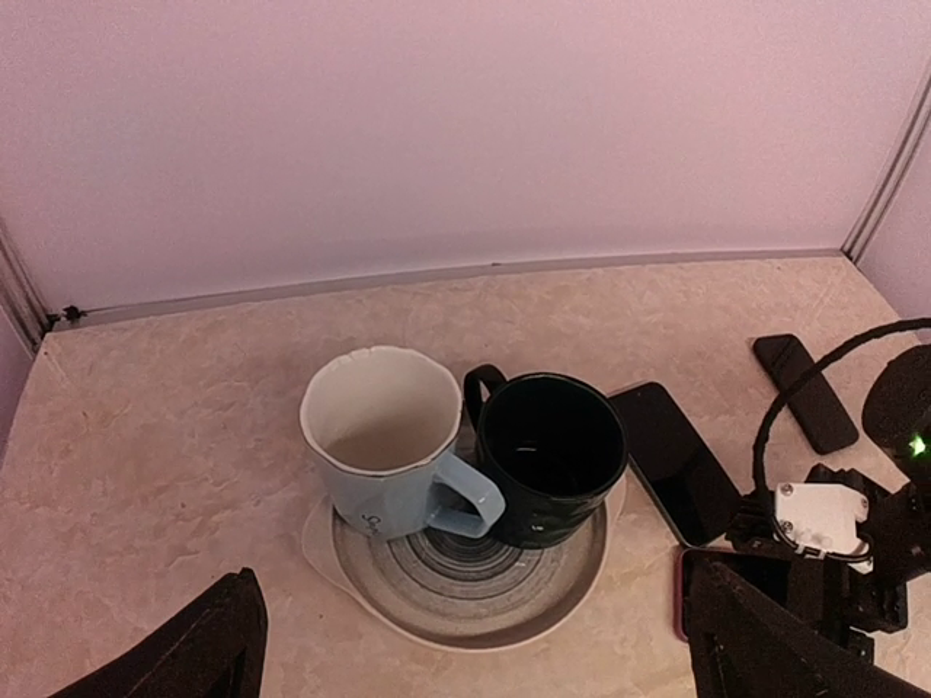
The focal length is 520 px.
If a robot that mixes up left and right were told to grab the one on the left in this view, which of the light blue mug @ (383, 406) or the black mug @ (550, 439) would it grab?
The black mug

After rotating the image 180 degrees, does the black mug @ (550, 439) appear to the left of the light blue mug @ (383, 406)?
Yes

